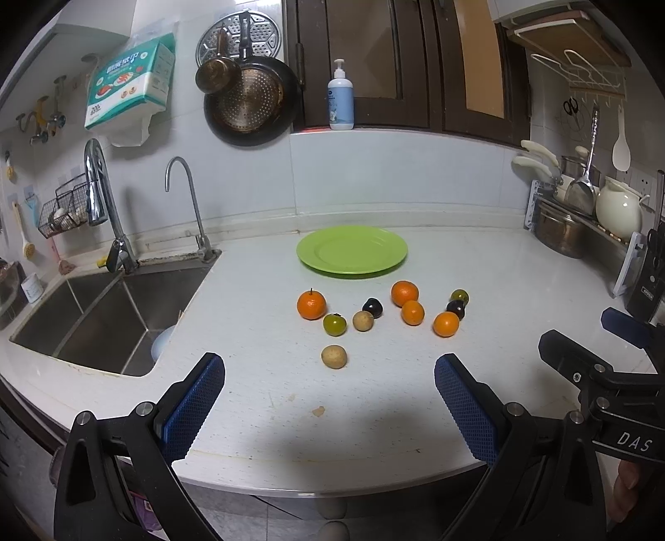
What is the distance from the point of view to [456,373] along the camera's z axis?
0.086 meters

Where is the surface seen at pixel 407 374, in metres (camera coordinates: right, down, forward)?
(0.087, 0.102, 0.261)

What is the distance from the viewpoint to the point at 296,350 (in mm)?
302

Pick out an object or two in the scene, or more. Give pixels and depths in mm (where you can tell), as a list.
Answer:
- pot [557, 232]
- steel sink [96, 312]
- empty green plate [351, 250]: 516 mm
- white jug [619, 207]

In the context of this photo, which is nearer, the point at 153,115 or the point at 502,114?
the point at 153,115

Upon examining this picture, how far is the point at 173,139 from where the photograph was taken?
0.482 meters

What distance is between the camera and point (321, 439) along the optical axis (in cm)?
20.4

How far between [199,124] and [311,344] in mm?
567

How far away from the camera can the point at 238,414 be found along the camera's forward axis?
0.742ft

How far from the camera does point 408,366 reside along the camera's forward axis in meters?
0.270

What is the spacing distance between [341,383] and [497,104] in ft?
2.815

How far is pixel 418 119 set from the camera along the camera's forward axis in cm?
55.2

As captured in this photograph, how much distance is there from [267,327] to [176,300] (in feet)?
1.298

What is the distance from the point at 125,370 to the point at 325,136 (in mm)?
784

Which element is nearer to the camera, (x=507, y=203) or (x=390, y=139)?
(x=390, y=139)

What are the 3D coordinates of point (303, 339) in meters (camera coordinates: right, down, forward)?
(-0.034, 0.072, 0.318)

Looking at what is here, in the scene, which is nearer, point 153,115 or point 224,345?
point 224,345

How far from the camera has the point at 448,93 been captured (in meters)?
0.502
